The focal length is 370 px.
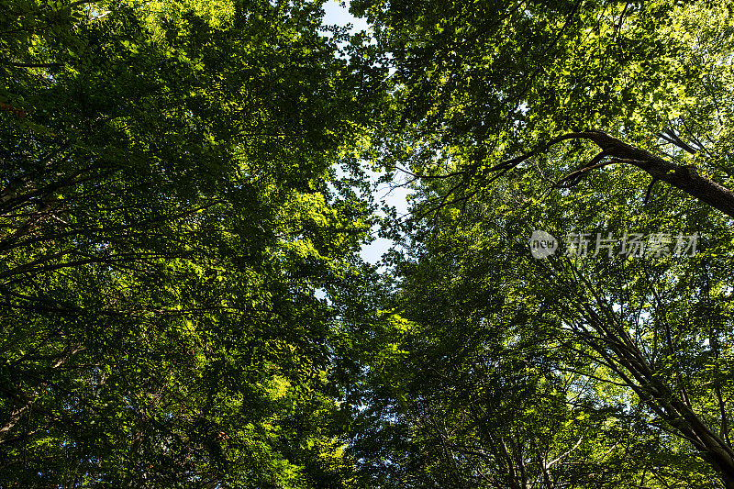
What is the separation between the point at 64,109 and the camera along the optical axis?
4.82 m

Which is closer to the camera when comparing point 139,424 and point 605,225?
point 139,424

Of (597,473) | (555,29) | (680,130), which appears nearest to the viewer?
(555,29)

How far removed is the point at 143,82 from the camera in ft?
17.0

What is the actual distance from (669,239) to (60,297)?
41.7ft

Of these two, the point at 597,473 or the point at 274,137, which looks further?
the point at 597,473

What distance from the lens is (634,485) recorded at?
8961mm

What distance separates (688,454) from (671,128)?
409 inches

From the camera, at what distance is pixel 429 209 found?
24.6 ft

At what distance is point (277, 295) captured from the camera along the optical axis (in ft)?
21.2

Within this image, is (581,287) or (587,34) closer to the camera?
(587,34)

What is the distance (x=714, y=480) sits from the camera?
9.63m

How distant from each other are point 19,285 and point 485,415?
407 inches

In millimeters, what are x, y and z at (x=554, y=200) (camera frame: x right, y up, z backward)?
(4897, 1149, -9562)

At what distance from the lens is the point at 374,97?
21.2 feet

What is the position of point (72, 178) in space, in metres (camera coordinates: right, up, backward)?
(-4.50, 1.01, -5.61)

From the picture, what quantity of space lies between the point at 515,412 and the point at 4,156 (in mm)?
10720

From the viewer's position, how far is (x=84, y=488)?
9133mm

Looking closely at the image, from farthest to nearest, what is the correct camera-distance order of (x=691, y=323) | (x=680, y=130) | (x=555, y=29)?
(x=680, y=130), (x=691, y=323), (x=555, y=29)

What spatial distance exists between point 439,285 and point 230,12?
10.6 meters

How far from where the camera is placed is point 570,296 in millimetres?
9258

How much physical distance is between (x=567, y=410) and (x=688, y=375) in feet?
9.27

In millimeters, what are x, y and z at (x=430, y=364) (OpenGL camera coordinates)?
(1678, -3163, -9641)
